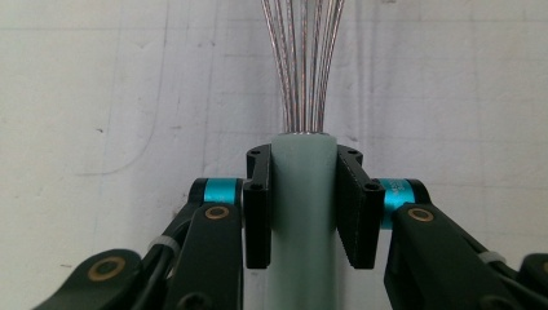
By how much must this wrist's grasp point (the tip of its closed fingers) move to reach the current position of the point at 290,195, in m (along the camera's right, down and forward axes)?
(-0.005, 0.004, -0.035)

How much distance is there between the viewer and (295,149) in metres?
0.080

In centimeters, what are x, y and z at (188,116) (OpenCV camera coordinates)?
(-4.2, -1.9, 13.7)

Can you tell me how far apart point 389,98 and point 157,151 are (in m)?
0.114

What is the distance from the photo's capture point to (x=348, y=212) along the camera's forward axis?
0.075 meters

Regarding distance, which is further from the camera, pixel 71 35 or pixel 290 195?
pixel 71 35

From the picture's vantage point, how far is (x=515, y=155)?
4.92 inches

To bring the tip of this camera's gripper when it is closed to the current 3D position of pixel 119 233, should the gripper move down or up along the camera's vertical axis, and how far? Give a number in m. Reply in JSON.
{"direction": "down", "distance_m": 0.029}

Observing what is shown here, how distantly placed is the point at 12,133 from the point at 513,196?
0.241m

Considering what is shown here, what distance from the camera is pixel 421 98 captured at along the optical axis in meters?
0.131

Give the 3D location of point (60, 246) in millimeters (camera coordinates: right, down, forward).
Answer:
(-102, 43, 132)

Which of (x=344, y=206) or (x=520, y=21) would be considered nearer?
(x=344, y=206)

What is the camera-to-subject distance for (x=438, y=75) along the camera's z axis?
0.132m

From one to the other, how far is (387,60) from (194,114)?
0.097 meters

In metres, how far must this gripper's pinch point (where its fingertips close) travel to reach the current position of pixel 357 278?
0.050

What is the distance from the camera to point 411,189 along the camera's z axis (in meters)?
0.072

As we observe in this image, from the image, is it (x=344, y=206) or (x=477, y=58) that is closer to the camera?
(x=344, y=206)

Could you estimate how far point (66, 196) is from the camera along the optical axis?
0.135 metres

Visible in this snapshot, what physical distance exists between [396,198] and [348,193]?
1.2 cm

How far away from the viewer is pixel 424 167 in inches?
4.98

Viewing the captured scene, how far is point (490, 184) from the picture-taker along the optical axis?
0.124 meters

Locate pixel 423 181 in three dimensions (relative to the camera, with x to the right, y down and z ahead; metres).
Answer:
(0.067, 0.012, 0.126)

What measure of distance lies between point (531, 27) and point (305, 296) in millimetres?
161

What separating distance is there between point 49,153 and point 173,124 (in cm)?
6.5

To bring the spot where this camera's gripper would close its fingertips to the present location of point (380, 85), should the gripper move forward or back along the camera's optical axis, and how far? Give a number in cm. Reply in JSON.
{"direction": "forward", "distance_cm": 2.0}
